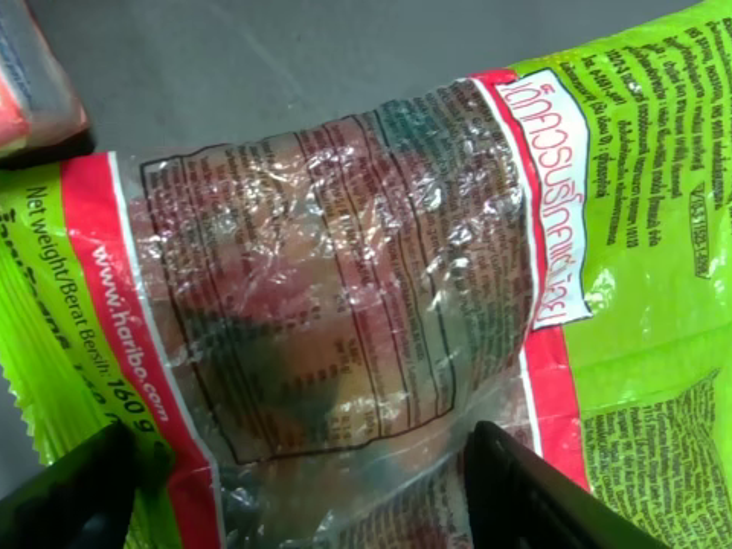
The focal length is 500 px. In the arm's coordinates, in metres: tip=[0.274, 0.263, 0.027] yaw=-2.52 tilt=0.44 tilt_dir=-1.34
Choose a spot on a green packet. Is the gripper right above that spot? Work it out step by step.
Green packet: at (305, 296)
Where the gripper would land: (296, 450)
Offset right in the picture: about 0.000 m
Offset up in the picture: about 0.031 m
Picture right, in the arm's axes = (cos(yaw), sin(yaw)) = (cos(-2.52), sin(-2.52)) = (-0.813, -0.582)
Picture up, in the arm's axes = (-sin(yaw), cos(yaw)) = (0.582, -0.813)
Move = offset right * picture right + offset up * picture up = 0.000 * (-0.813, -0.582) + 0.031 * (0.582, -0.813) = (0.018, -0.025) m
New position = tip + move = (0.274, 0.263) + (0.018, -0.025) = (0.292, 0.238) m
Distance to move = sqrt(0.018^2 + (-0.025)^2) = 0.031 m
Lined up (within 0.02 m)? 0.031 >= 0.02, so no
